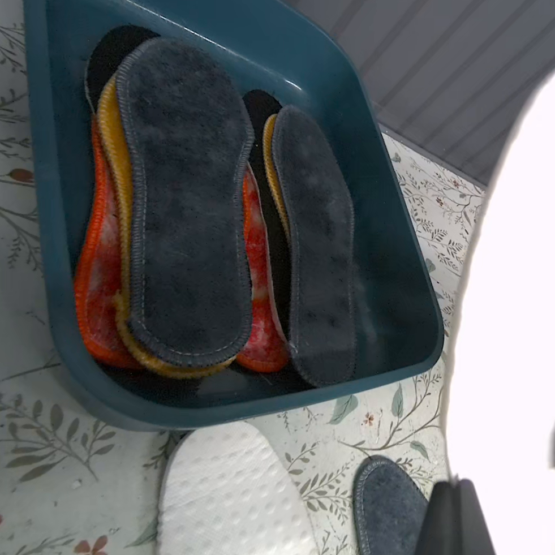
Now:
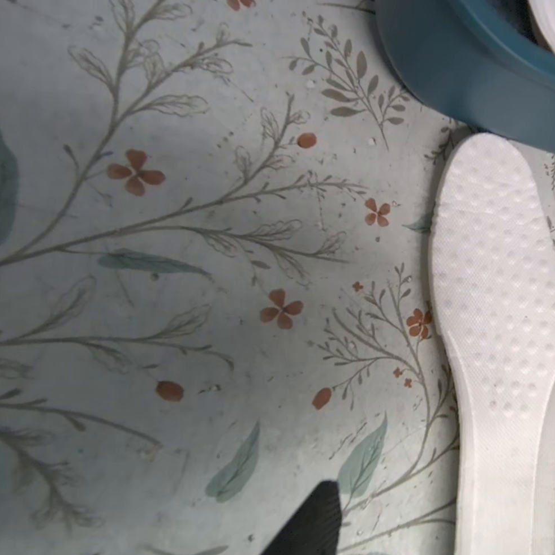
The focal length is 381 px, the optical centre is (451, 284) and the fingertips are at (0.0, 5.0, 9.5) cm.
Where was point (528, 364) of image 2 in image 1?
out of view
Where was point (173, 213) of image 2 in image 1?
out of view
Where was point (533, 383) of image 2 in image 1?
out of view
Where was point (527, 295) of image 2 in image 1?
[275, 538]
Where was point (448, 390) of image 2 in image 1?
out of view
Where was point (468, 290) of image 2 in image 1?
out of view
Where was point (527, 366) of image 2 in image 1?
out of view
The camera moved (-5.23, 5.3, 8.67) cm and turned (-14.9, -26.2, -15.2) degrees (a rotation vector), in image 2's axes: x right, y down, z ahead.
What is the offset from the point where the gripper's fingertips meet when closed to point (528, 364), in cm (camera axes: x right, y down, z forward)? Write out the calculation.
In image 1: out of view, so can't triangulate
Depth ~ 18.9 cm
Right of the camera ~ 3.9 cm
Down from the camera ~ 3.7 cm
From the fingertips = (right, down, depth) - fingertips = (3.9, 3.7, 18.9) - (0.0, 5.0, 9.5) = (3.9, -1.3, 9.4) cm
Between the fingers? no
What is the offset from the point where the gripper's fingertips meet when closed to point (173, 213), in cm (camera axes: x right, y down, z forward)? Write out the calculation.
In image 1: out of view, so can't triangulate
Depth ~ 12.9 cm
Right of the camera = (x - centre x) * depth / focal length = (173 - 451) * 12.9 / 381 = -9.4 cm
Down from the camera = (y - centre y) * depth / focal length = (213 - 284) * 12.9 / 381 = -2.4 cm
From the fingertips = (right, down, depth) - fingertips = (-9.4, -2.4, 12.9) - (0.0, 5.0, 9.5) = (-9.4, -7.4, 3.4) cm
Between the fingers? no
